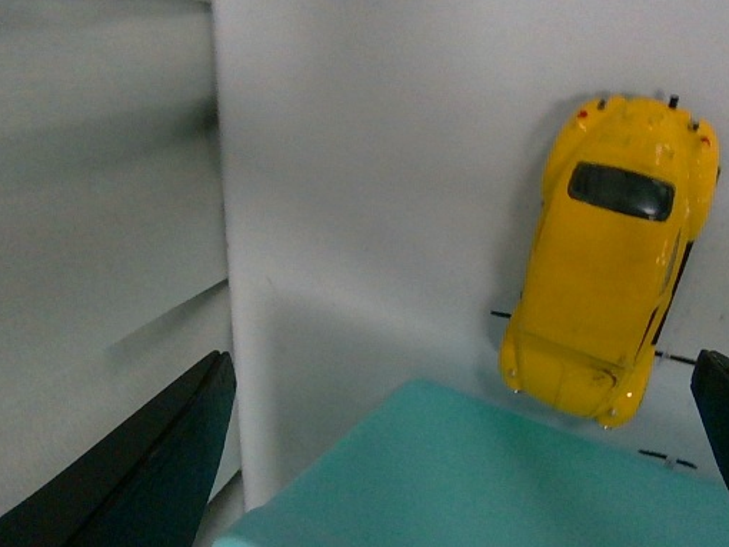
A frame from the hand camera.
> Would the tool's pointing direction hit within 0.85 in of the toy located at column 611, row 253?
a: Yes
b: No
b
